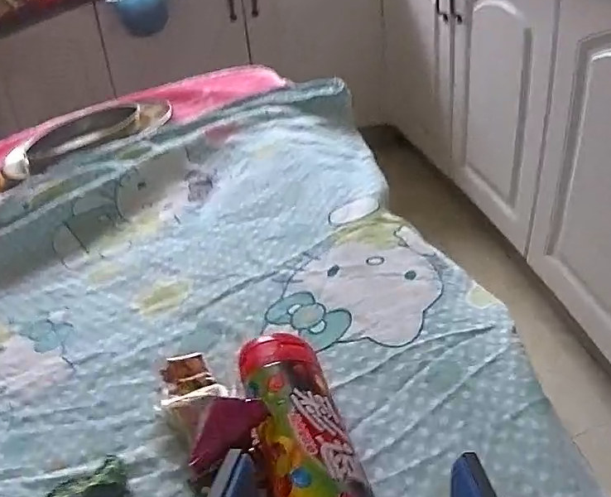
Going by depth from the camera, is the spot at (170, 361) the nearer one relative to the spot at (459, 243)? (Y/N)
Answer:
Y.
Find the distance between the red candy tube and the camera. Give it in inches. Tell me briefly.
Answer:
I'd estimate 6in.
